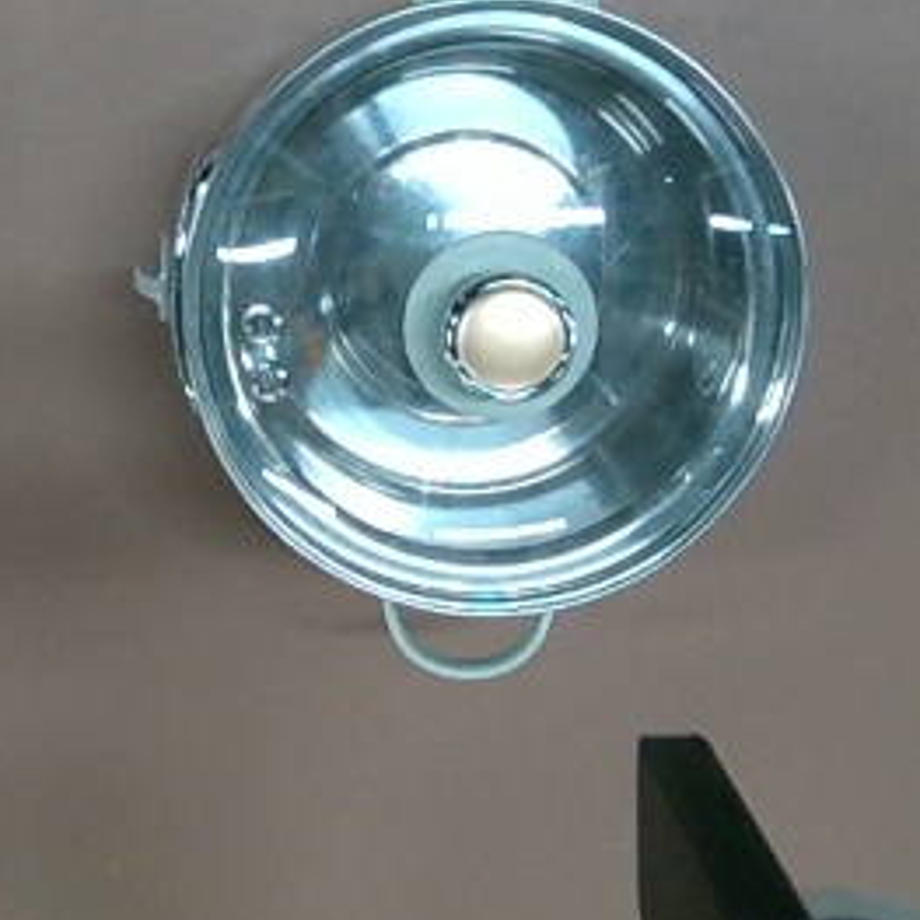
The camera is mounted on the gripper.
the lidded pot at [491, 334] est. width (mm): 242
